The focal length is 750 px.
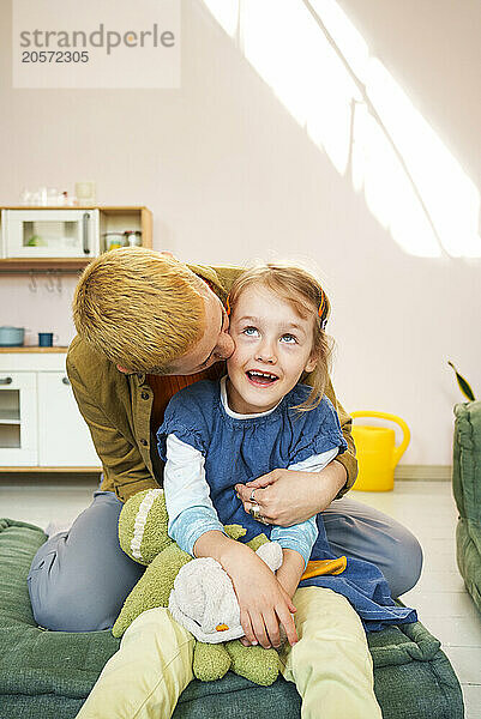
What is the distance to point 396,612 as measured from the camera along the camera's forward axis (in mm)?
1380

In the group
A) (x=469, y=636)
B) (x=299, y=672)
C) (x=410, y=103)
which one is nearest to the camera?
(x=299, y=672)

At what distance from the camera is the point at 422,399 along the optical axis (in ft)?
14.0

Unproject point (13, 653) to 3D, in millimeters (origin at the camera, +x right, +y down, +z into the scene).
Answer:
(-396, 514, 1308)

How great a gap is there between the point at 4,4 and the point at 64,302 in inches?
66.0

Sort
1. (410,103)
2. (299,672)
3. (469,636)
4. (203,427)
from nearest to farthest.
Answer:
(299,672), (203,427), (469,636), (410,103)

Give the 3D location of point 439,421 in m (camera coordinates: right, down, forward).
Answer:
(1.13, 0.35, 4.26)

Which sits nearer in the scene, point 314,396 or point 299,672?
point 299,672

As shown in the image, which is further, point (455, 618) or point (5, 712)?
point (455, 618)

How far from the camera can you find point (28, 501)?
3.66 metres

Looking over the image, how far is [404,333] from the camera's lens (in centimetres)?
425

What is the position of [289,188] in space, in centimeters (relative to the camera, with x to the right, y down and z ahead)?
(28, -96, 423)

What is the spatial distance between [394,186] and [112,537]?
3102 mm

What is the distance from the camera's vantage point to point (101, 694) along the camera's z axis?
103 cm

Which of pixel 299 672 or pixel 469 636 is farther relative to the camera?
pixel 469 636

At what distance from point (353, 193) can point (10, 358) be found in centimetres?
208

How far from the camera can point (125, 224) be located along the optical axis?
4.15 meters

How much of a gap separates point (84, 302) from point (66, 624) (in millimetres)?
719

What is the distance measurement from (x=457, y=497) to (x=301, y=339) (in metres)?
1.12

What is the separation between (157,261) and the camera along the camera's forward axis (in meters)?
1.25

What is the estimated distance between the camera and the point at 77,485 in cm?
402

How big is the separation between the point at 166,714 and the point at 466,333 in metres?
3.50

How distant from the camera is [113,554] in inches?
63.9
